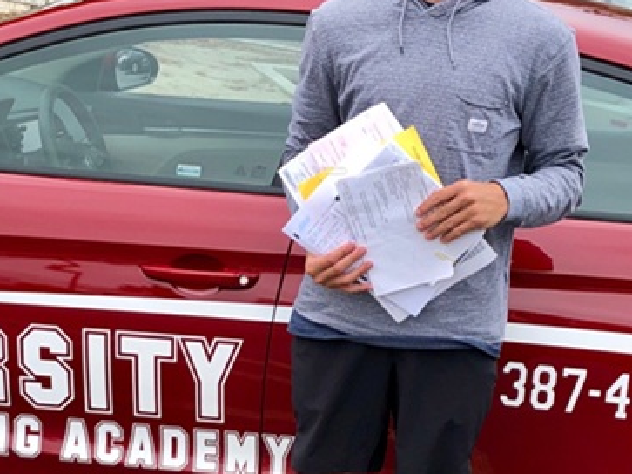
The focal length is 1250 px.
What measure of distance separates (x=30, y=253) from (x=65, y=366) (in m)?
0.28

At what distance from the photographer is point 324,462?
248 centimetres

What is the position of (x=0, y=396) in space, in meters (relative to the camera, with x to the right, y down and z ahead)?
(-0.76, 0.38, 3.02)

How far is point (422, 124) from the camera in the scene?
2.30 m

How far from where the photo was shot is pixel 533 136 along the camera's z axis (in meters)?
2.37

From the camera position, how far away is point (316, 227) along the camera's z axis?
2.29 meters

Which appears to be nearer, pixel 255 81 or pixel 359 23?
pixel 359 23

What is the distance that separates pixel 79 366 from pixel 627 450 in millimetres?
1264

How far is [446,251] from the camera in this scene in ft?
7.46

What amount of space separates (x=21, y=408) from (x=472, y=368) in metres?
1.20

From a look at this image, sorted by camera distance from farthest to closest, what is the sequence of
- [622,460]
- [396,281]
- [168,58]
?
1. [168,58]
2. [622,460]
3. [396,281]

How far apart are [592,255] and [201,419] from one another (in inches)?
38.2

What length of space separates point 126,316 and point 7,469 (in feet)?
1.80

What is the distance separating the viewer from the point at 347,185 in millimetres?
2234

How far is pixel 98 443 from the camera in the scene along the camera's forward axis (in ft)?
9.83

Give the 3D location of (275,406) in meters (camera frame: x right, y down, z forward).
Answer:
(-0.09, 0.39, 2.85)

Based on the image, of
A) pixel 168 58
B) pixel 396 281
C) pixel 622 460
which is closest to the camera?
pixel 396 281

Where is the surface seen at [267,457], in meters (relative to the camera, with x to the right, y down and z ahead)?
(-0.11, 0.51, 2.91)

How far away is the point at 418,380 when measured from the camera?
2.39 meters

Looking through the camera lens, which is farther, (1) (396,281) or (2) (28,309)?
(2) (28,309)

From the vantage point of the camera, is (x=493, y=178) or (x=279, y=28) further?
(x=279, y=28)

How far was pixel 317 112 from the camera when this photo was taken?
241 cm

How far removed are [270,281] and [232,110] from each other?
78 centimetres
